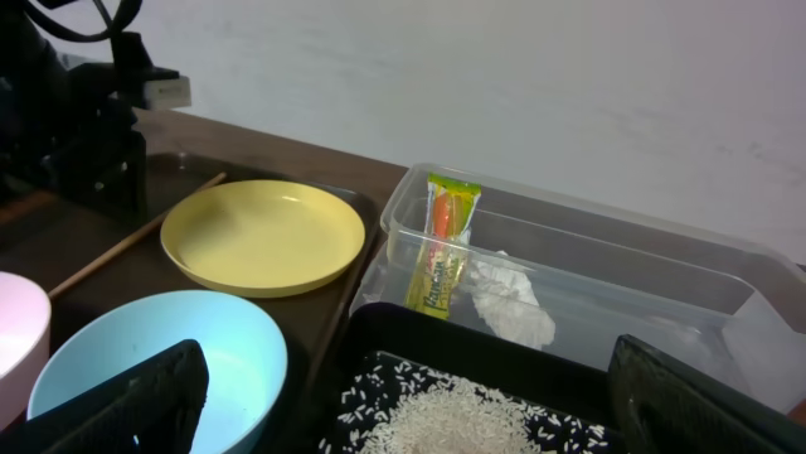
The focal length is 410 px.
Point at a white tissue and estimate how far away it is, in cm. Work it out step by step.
Pixel: (513, 314)
Endpoints: (484, 318), (532, 289)
Span in pixels = √((532 − 484)² + (318 − 289)²) = 56 px
Real span ≈ 4.4 cm
Distance from the camera = focal length × real span ÷ span in pixels = 410 × 4.4 ÷ 56 = 32.2 cm
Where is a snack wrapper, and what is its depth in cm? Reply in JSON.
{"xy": [455, 194], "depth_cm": 35.0}
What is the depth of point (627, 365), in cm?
8.8
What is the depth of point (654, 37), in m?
0.473
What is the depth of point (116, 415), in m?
0.067
